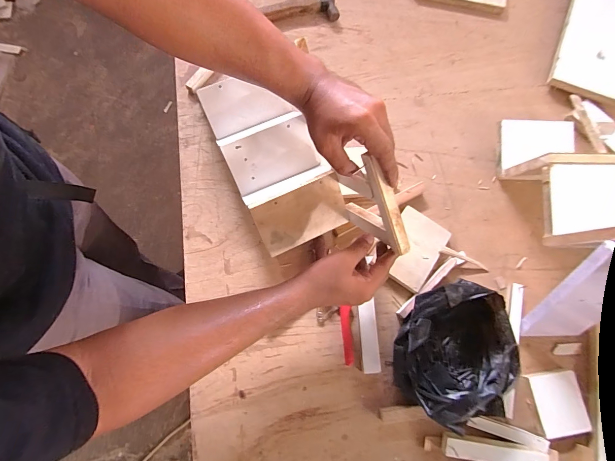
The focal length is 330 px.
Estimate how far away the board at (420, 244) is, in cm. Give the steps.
Edges: (430, 219), (395, 281)
Physical size ~ 12.7 cm
Apparent size = sqrt((430 - 395)**2 + (281 - 219)**2) = 71 px
Distance = focal length * physical size / apparent size = 330 * 12.7 / 71 = 59.0 cm
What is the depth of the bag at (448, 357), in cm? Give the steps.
Edges: (459, 279), (459, 433)
Physical size ~ 23.3 cm
Apparent size = 433 - 279 = 154 px
Distance = focal length * physical size / apparent size = 330 * 23.3 / 154 = 49.9 cm
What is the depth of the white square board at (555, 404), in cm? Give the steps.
Edges: (549, 372), (569, 437)
Physical size ~ 10.8 cm
Apparent size = sqrt((569 - 549)**2 + (437 - 372)**2) = 68 px
Distance = focal length * physical size / apparent size = 330 * 10.8 / 68 = 52.4 cm
